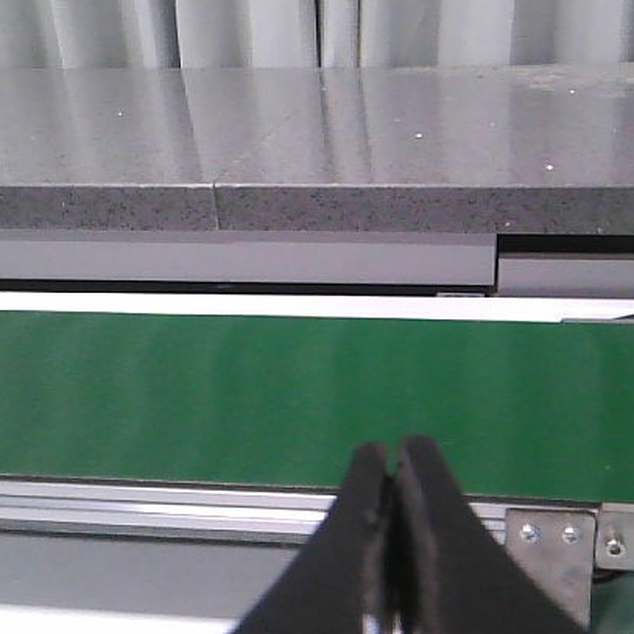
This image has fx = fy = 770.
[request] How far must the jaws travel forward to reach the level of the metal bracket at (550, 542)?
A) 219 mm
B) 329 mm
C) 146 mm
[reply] C) 146 mm
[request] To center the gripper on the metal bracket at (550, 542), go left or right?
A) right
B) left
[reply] A) right
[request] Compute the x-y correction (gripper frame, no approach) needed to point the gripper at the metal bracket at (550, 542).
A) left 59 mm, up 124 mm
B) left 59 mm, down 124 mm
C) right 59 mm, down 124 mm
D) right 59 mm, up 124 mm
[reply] C) right 59 mm, down 124 mm
